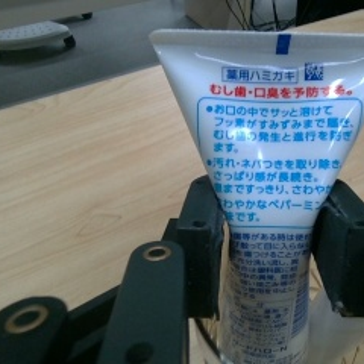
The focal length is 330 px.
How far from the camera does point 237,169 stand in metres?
0.085

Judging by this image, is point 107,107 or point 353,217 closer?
point 353,217

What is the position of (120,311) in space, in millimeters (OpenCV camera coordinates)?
(-10, 21, 56)

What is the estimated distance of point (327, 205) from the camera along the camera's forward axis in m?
0.082

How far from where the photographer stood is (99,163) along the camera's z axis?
0.955ft

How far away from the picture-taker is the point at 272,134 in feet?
0.268

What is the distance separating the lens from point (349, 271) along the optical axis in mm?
71

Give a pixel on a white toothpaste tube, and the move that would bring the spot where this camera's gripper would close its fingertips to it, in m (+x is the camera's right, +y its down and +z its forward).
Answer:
[279,120], offset (-0.002, -0.023, -0.030)

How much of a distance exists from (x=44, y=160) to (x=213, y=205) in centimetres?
24.9

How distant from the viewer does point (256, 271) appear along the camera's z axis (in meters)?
0.086

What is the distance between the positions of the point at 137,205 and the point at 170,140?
0.251ft

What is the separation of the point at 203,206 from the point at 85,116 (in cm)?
28.0

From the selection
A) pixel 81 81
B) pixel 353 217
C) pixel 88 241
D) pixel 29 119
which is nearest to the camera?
pixel 353 217

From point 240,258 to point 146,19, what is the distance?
6.510 feet

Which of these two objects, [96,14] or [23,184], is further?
[96,14]

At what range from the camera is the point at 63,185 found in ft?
0.908

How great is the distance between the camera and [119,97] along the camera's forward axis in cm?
35.4

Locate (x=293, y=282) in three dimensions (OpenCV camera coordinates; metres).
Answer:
(0.030, 0.027, 0.085)
